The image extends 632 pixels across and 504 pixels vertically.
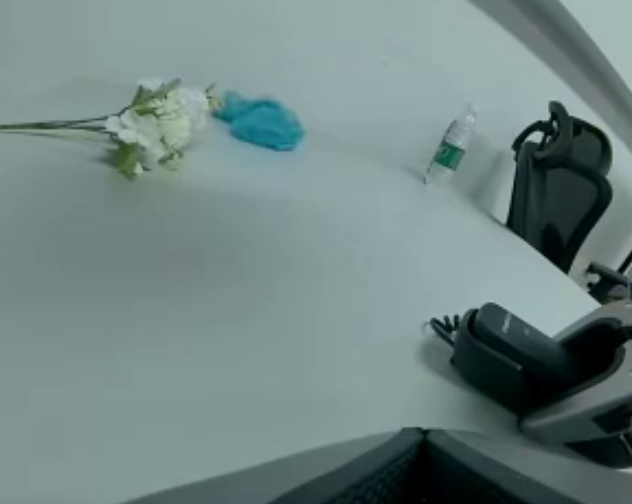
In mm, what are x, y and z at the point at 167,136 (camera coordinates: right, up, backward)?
(-177, 134, -390)

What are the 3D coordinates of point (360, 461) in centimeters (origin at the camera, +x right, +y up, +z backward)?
(1.0, -5.7, -8.1)

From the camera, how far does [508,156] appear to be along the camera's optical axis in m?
1.20

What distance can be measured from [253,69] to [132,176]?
65.0 cm

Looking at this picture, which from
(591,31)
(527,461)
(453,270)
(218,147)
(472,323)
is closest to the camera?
(527,461)

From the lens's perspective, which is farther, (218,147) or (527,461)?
(218,147)

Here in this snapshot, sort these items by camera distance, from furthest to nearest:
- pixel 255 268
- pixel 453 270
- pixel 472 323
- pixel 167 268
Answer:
1. pixel 453 270
2. pixel 255 268
3. pixel 167 268
4. pixel 472 323

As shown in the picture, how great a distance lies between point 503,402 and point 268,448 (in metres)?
0.17

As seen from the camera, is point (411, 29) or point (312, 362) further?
point (411, 29)

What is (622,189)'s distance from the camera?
1.47 m

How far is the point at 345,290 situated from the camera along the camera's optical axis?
306mm

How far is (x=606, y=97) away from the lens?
112.2 cm

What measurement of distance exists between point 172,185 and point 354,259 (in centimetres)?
22.2

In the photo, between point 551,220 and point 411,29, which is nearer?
point 411,29

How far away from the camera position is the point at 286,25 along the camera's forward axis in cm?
83.4

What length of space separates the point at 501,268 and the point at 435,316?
0.769ft

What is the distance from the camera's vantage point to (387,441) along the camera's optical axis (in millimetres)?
92

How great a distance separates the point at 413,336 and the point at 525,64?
50.28 inches

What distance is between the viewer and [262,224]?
0.37 m

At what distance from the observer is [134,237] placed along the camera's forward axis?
28.2 centimetres

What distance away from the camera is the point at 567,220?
0.93 meters

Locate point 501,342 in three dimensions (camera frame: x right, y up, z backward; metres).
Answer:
(0.124, -0.063, -0.195)

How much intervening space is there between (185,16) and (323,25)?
0.36 metres
